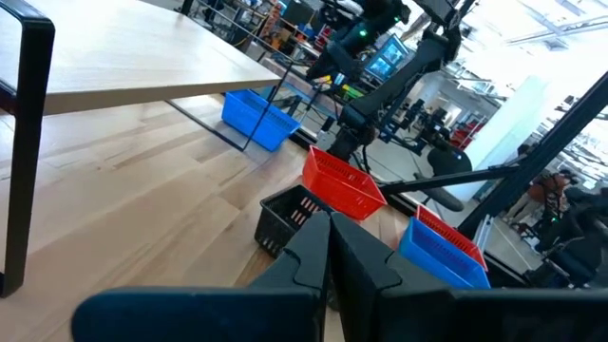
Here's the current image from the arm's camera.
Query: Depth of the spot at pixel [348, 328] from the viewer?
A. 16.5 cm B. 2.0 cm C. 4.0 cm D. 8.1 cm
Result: D
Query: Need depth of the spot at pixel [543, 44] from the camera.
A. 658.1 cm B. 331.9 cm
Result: B
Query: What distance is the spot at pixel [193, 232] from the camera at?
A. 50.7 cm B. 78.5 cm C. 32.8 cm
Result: C
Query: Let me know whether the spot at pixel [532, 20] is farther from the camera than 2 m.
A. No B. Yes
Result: B
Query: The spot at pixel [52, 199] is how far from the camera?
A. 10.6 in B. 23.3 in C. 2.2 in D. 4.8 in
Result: A
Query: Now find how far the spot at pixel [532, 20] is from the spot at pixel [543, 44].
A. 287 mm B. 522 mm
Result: A
